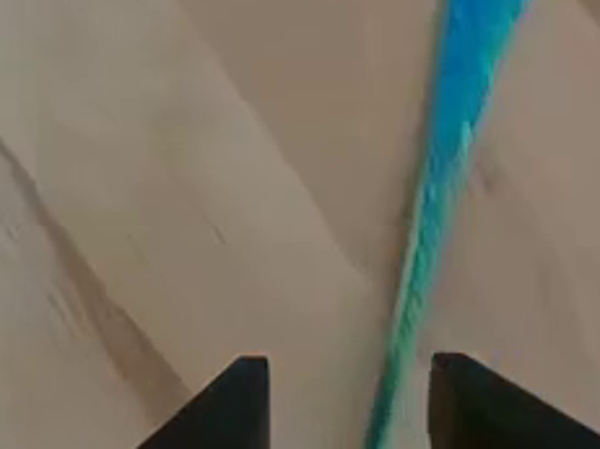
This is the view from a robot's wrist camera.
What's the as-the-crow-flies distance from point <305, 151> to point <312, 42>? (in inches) ~0.9 in.
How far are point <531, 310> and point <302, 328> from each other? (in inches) ~1.9 in.
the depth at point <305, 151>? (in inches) ~6.9 in.
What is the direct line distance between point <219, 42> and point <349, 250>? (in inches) ~2.0 in.
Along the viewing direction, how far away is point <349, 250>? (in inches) ~6.9 in.
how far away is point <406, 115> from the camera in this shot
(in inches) ~7.0 in.
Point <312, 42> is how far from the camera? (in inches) ~6.9 in.
